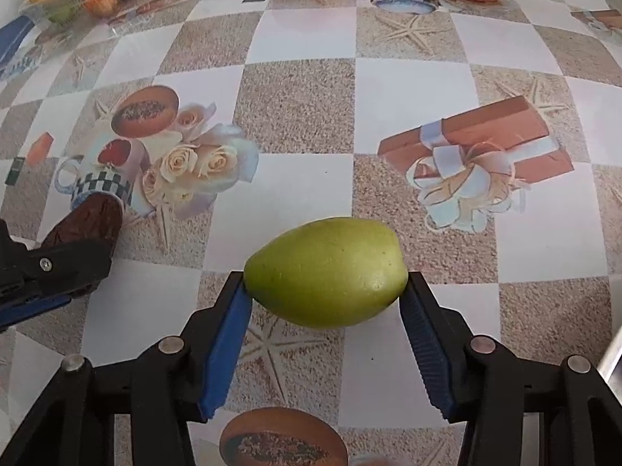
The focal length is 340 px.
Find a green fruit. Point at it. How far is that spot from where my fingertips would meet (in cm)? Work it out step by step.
Where the fingertips would meet: at (325, 286), depth ≈ 12.9 cm
Green fruit: at (328, 272), depth ≈ 9.9 cm
Forward = object depth − fingertip depth = 9.9 − 12.9 = -3.0 cm
Right of the fingertips ≈ 0.1 cm
Down from the fingertips ≈ -1.3 cm
Total distance = √(forward² + right² + down²) = √((-3.0)² + 0.1² + (-1.3)²) = 3.3 cm
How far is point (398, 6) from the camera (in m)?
0.21
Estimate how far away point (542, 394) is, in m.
0.06
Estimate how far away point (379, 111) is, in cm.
16.7
